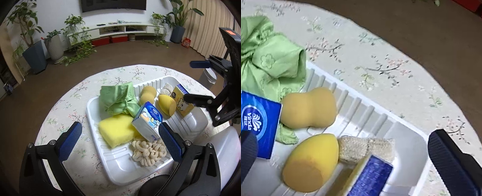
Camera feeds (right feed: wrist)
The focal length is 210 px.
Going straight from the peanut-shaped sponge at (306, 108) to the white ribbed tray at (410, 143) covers 4 in.
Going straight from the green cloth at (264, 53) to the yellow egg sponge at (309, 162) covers 4 in.
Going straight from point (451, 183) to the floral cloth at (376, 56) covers 9 in.
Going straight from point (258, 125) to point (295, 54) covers 3 in.
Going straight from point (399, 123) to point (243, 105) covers 6 in.
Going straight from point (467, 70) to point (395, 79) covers 39 in.
